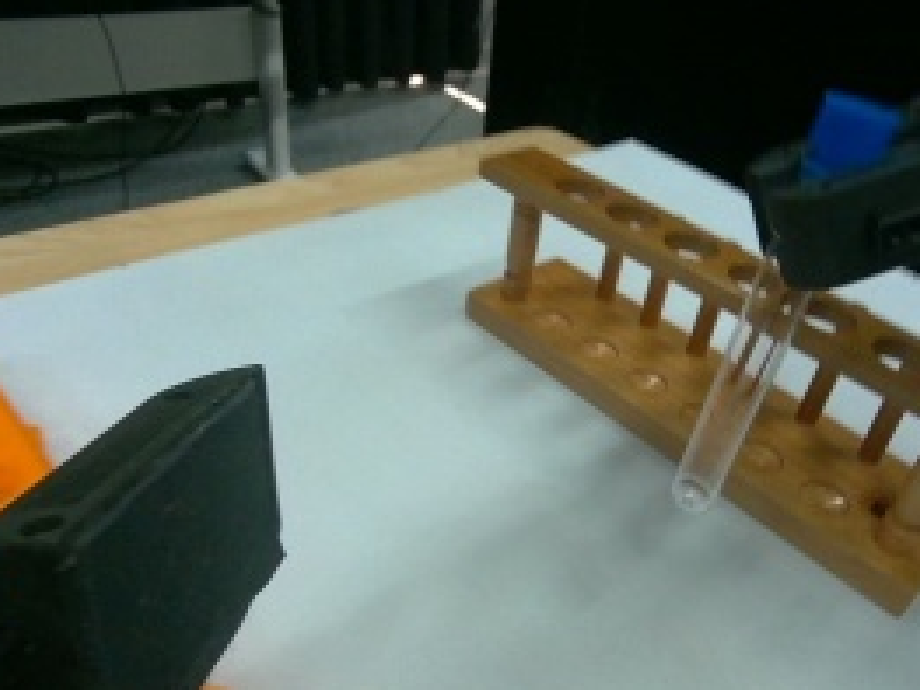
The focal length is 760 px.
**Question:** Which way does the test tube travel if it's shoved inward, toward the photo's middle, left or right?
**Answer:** left

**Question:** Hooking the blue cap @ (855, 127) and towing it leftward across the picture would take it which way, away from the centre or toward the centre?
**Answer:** toward the centre

